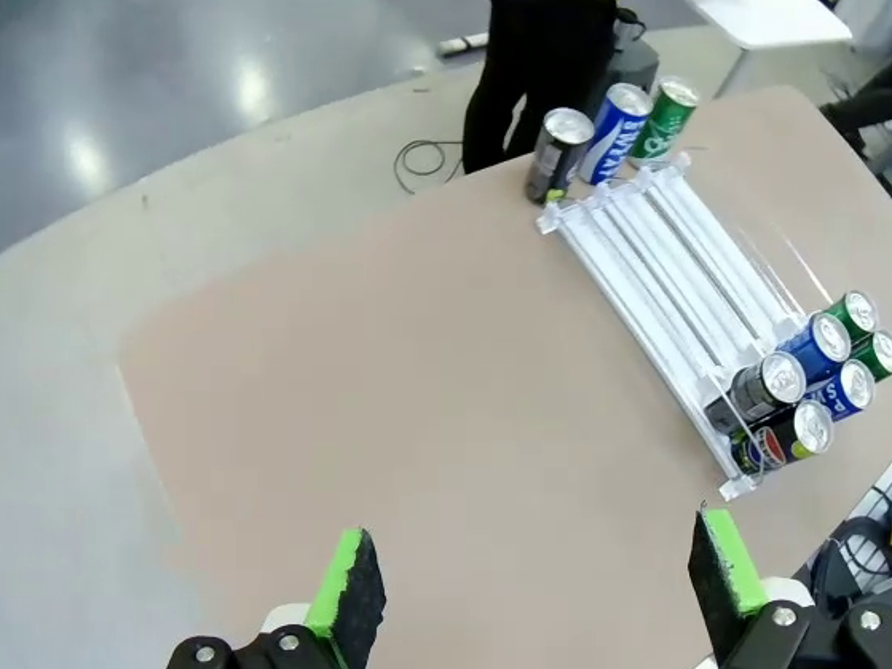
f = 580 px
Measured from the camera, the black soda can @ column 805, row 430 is 48.5 cm away.
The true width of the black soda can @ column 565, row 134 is 5.0 cm.
